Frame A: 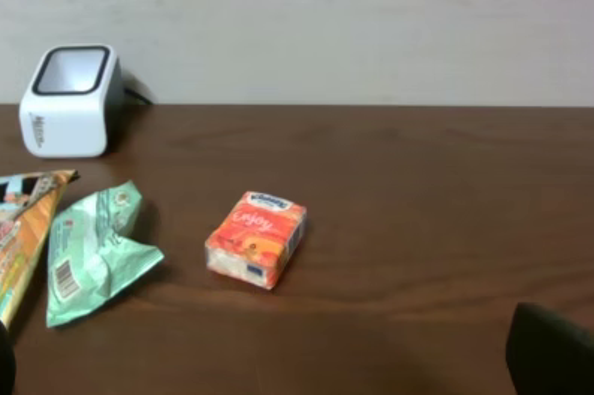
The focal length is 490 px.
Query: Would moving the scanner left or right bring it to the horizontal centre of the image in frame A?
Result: right
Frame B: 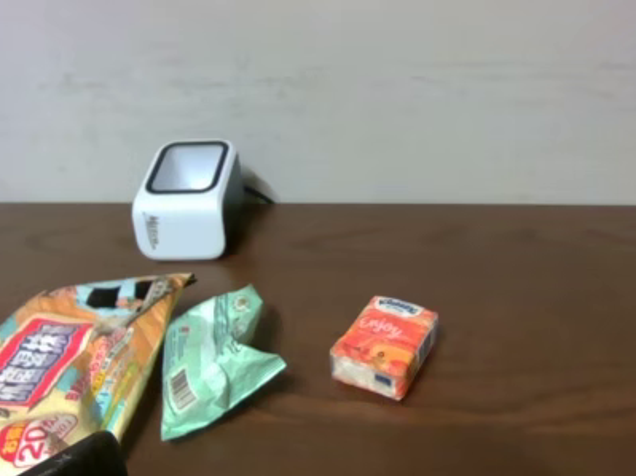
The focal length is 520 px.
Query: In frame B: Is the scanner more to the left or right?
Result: left
